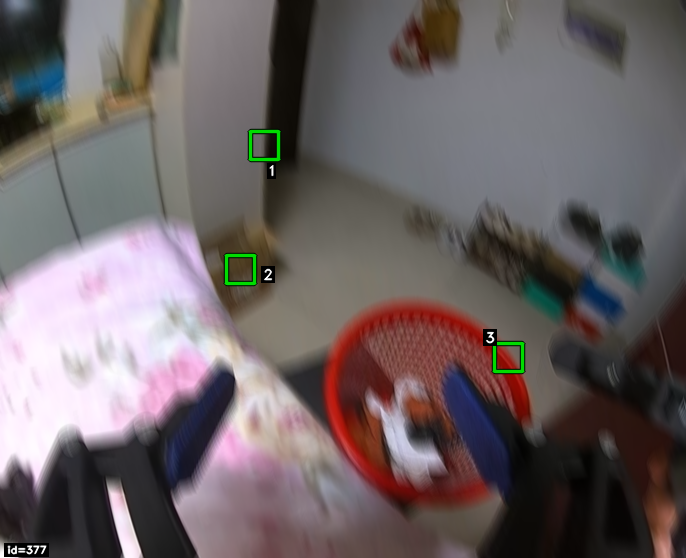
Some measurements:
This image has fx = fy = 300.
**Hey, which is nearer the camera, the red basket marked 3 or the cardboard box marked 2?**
the red basket

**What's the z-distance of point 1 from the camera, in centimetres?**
99cm

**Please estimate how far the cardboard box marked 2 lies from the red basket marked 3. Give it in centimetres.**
92cm

